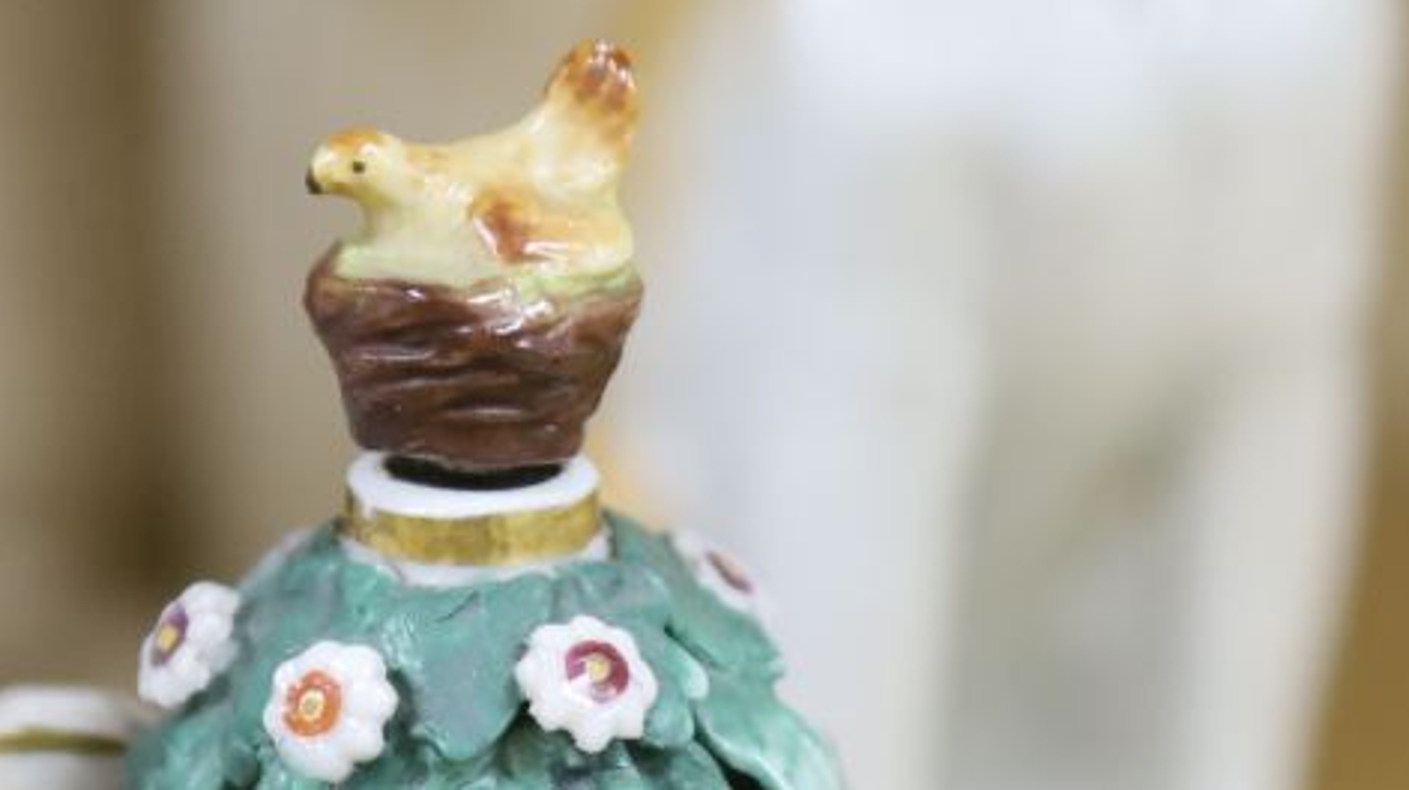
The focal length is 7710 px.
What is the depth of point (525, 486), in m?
0.263
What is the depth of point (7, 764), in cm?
27.4
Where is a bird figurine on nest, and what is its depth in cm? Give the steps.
Position in the image: (498, 187)
Edge pixels: (336, 255), (626, 148)
Span in the image = √((626 - 336)² + (255 - 148)²) = 309 px
Real span ≈ 1.1 cm
Distance = focal length × real span / span in the image = 7710 × 1.1 / 309 = 27.4 cm
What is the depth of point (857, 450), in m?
0.319
